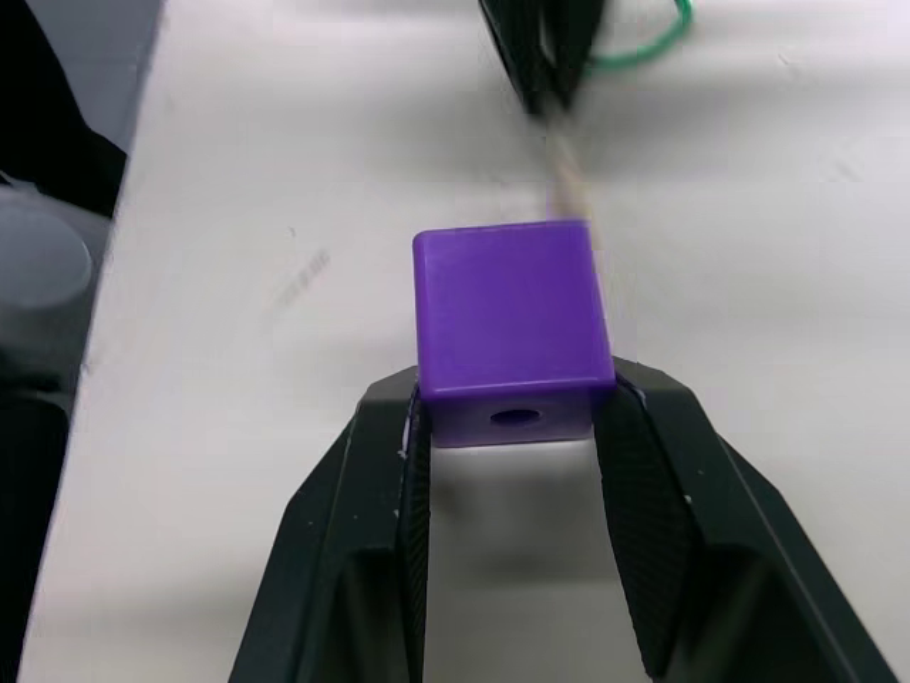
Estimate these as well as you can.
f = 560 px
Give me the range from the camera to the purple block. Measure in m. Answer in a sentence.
I'd estimate 0.081 m.
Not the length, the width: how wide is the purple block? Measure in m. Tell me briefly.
About 0.027 m.
